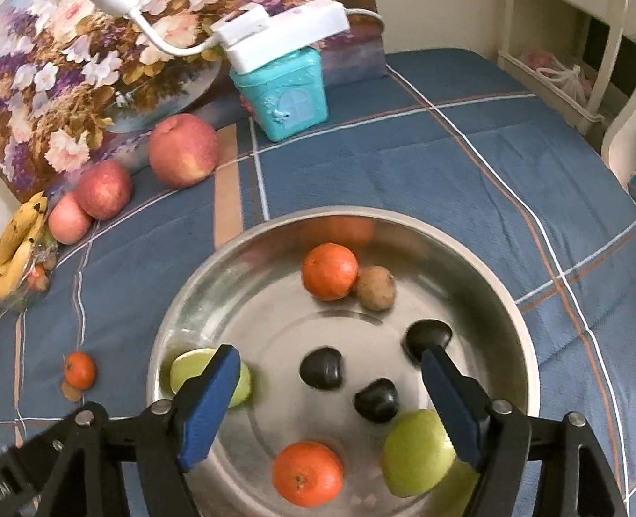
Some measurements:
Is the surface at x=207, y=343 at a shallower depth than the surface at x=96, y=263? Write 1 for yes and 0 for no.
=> 1
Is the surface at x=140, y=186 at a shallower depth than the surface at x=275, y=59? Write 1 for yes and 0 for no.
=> 0
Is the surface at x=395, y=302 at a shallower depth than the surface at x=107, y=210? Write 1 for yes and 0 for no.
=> 1
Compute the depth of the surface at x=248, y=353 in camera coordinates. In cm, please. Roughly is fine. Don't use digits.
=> Eighteen centimetres
